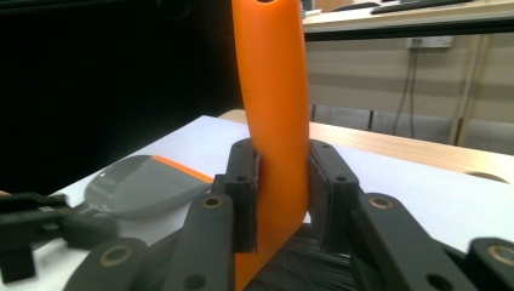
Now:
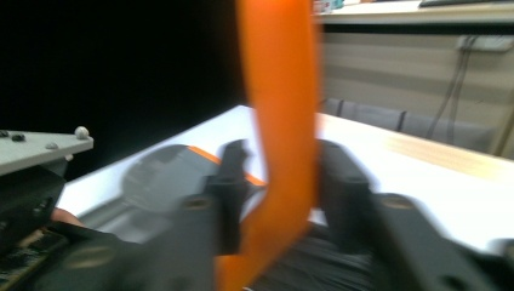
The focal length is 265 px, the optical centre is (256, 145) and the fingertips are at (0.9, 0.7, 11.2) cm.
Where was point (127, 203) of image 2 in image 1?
[90, 208]
